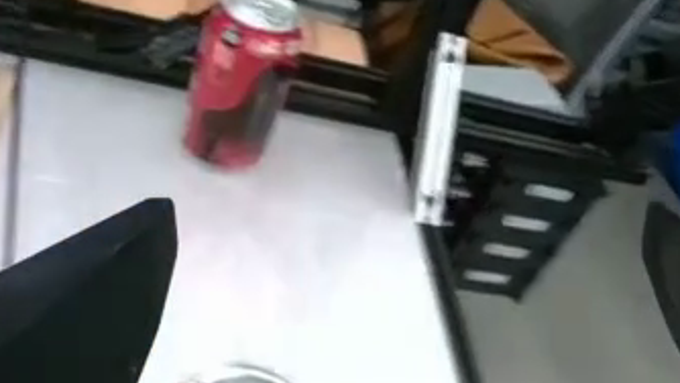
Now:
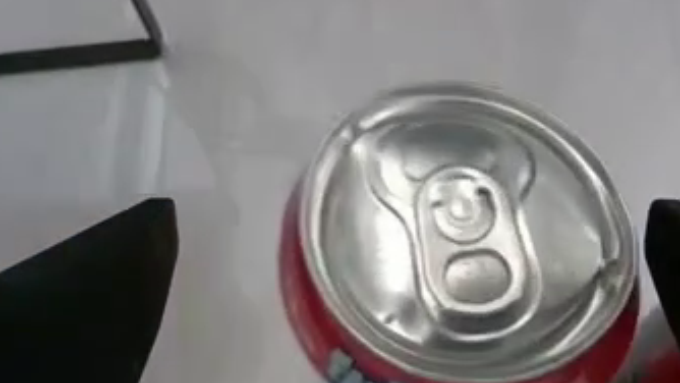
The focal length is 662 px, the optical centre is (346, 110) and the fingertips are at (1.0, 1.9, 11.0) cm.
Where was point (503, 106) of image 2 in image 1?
[279, 382]
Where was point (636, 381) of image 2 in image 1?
out of view
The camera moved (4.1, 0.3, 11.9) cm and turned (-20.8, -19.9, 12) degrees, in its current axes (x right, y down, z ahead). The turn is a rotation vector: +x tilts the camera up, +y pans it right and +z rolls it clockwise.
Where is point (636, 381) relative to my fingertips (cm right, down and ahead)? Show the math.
Same point in image 1: out of view, so can't triangulate
Depth by eye ≈ 16.0 cm
Right of the camera = (x - centre x) · depth / focal length = (636 - 346) · 16.0 / 662 = 7.0 cm
Down from the camera = (y - centre y) · depth / focal length = (381 - 110) · 16.0 / 662 = 6.5 cm
From the fingertips = (right, down, depth) - fingertips = (7.0, 6.5, 16.0) - (1.0, 1.9, 11.0) = (6.0, 4.6, 5.0) cm
If I closed now, would that point be between the fingertips? no
